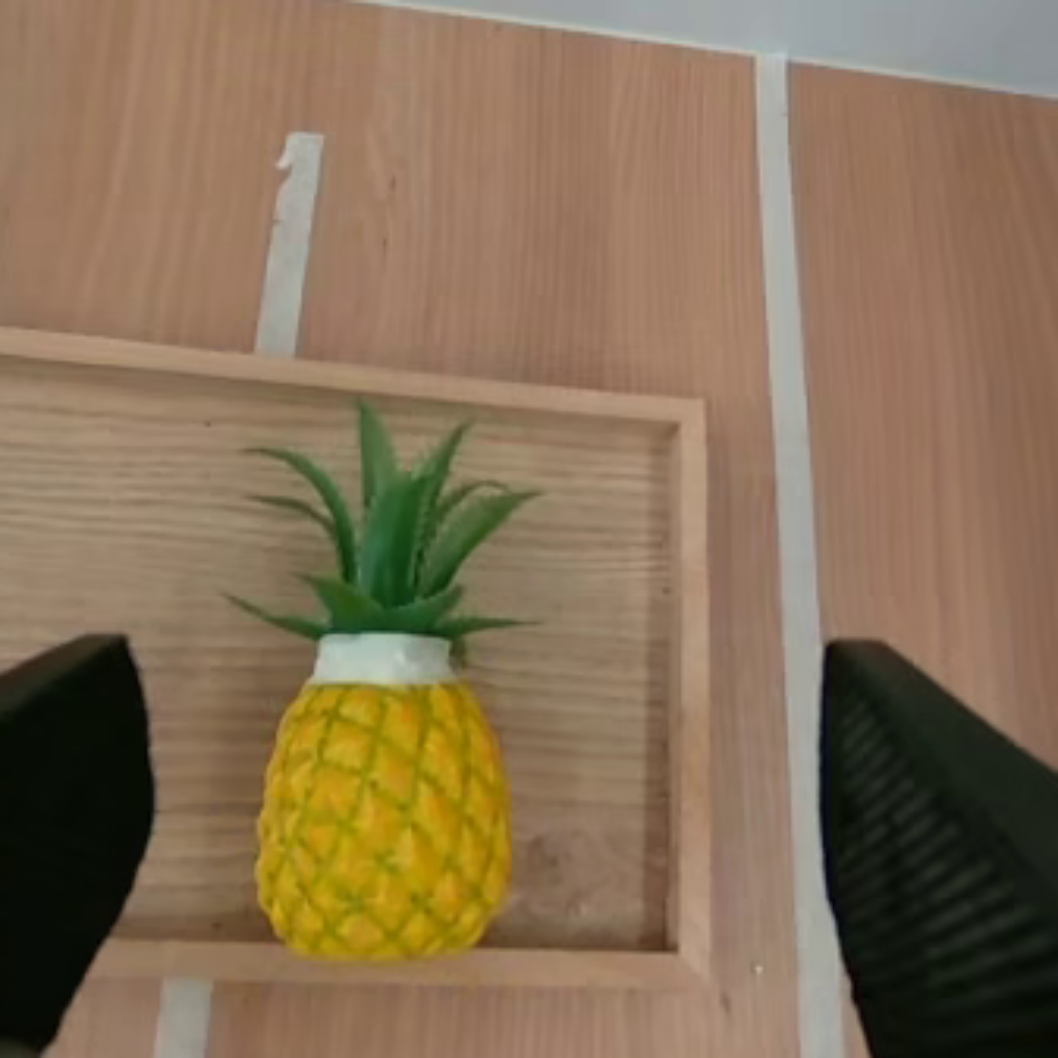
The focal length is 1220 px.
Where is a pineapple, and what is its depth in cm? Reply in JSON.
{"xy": [384, 855], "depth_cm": 26.3}
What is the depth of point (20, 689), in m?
0.10
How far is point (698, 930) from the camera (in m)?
0.31
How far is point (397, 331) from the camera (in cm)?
38.4
